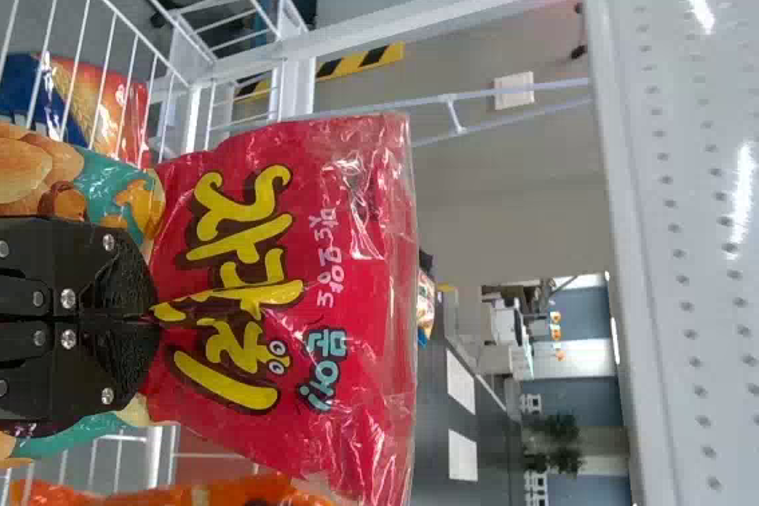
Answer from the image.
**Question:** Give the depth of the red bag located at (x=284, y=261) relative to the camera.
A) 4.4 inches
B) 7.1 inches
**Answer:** B) 7.1 inches

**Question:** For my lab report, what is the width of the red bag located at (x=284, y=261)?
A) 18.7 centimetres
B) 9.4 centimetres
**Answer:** B) 9.4 centimetres

